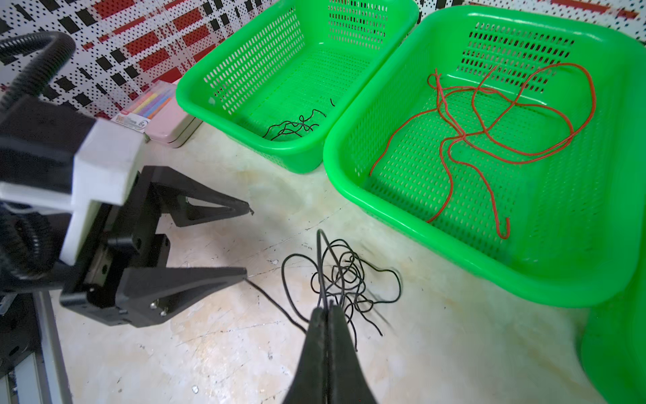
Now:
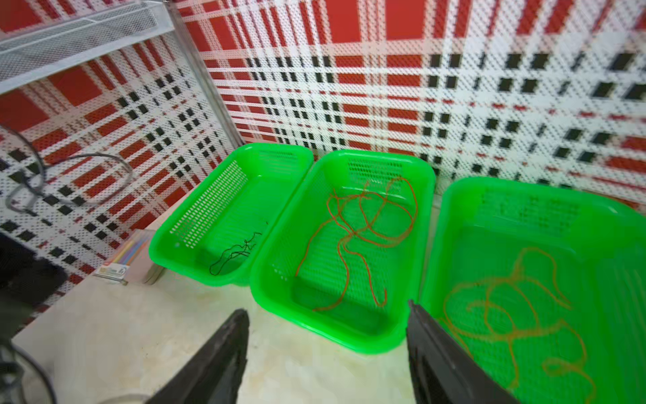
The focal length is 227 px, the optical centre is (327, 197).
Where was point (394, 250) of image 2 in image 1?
[524, 171]
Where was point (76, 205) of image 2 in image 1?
[83, 23]
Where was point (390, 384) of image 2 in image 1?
[507, 339]
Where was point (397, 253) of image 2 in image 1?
[530, 175]
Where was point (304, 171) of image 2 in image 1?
[407, 28]
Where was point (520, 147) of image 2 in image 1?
out of view
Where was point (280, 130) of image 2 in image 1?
out of view
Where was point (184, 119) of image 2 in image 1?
out of view
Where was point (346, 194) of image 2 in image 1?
[449, 85]
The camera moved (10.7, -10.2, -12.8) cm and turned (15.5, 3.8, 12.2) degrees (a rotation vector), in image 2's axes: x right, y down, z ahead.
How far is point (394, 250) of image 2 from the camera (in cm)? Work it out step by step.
Same point in image 1: (524, 171)
Lens distortion: small
Without the rotation = (524, 171) rotated by (-15.5, -3.8, -12.2) degrees = (493, 195)
Parallax in x = 493 − 394 = 99 px
Pixels from centre = 493 − 327 = 166 px
Depth = (focal length × move right − pixels from centre × move ahead) / parallax = (227 × 10.7 − 166 × (-12.8)) / 99 = (2428.9 − (-2124.8)) / 99 = 4553.7 / 99 = 46.0 cm
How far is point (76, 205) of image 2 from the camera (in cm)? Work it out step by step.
Same point in image 1: (83, 23)
Lens distortion: small, but non-square pixels can throw off triangulation
Depth by eye ≈ 58.1 cm
